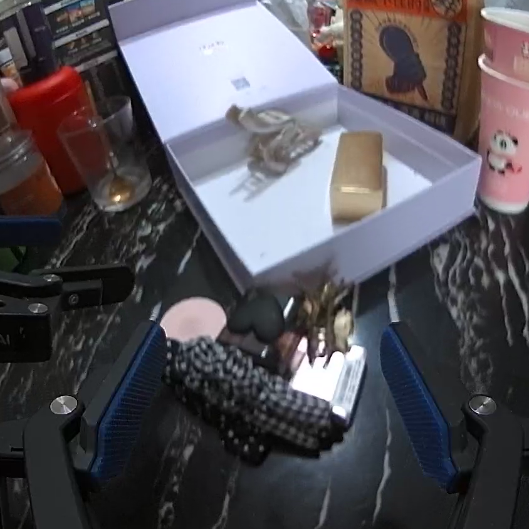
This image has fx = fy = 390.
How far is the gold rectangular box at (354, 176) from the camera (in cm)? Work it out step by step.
Real size ≈ 4.6 cm
Opposite edges: (331, 176), (385, 176)
Size in the image = 385 - 331 = 54 px
Depth = focal length × real size / size in the image = 390 × 4.6 / 54 = 33.2 cm
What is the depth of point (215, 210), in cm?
38.2
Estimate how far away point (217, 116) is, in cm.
41.1
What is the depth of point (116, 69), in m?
0.491
